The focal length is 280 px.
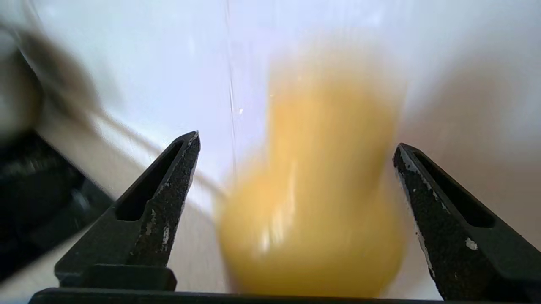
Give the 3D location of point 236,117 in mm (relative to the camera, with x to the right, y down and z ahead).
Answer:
(-29, -31, 222)

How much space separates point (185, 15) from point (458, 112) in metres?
0.183

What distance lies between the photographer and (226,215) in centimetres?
29.9

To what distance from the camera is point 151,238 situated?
78 millimetres

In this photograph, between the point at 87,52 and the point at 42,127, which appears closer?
the point at 87,52

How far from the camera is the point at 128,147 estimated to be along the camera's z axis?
37.3 cm

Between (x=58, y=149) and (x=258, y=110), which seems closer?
(x=258, y=110)

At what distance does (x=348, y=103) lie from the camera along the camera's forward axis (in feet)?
0.522

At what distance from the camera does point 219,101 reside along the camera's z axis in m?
0.223

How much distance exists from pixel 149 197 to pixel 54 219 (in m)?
0.299

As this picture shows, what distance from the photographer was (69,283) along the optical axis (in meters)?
0.061

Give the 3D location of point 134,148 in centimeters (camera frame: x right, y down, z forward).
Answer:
(-18.6, -0.9, 36.6)

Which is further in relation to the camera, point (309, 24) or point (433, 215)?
point (309, 24)

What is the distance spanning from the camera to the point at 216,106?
23.0cm

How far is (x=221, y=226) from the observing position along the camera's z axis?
11.80 inches

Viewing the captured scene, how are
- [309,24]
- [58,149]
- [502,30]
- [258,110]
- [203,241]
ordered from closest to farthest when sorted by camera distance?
[502,30] → [309,24] → [258,110] → [203,241] → [58,149]

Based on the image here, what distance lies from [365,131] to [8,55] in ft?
1.495

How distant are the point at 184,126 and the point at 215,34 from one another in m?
0.114

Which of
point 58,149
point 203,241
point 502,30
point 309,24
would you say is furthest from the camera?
point 58,149

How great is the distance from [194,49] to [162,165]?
0.137 m

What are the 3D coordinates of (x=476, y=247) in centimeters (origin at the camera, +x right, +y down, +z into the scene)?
(5.4, 2.4, 7.2)

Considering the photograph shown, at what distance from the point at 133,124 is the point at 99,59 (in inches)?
3.15

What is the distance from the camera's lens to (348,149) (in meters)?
0.172
